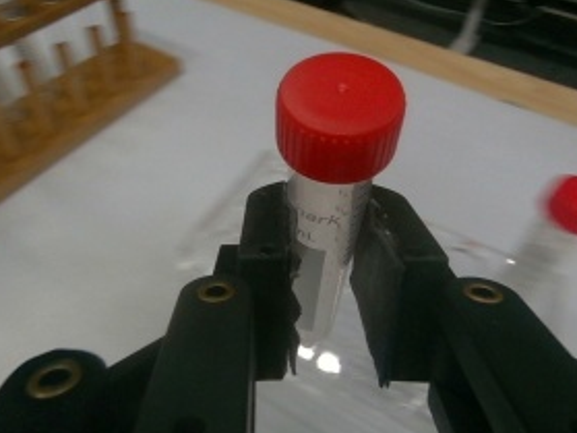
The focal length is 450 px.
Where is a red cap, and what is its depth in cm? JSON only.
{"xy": [342, 90], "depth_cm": 5.8}
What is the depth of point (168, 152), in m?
0.343
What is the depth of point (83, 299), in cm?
25.9
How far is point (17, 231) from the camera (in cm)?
28.8
